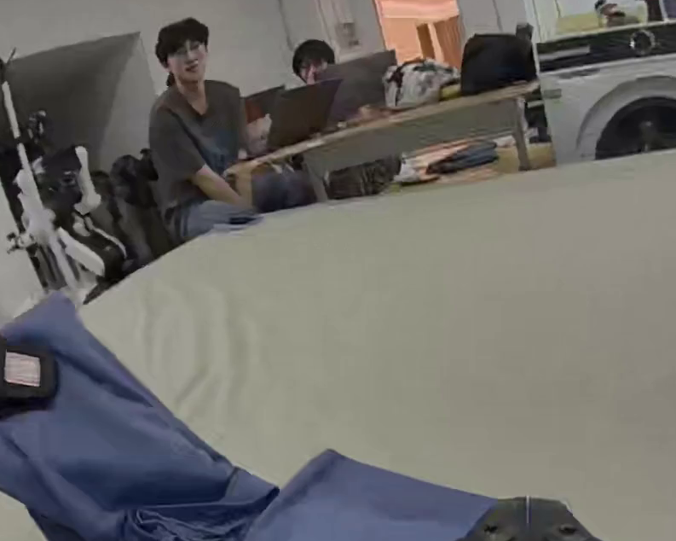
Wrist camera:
the point at (506, 223) distance from lens (cm): 69.0
depth to the point at (347, 113) (cm): 168.9
the point at (441, 465) distance from lens (cm): 29.4
depth excess of the point at (341, 236) over the point at (368, 518) (cm): 67.2
farther target (the point at (345, 540), the point at (516, 0)): point at (516, 0)
the point at (345, 540)–the point at (341, 236) distance (cm): 71.6
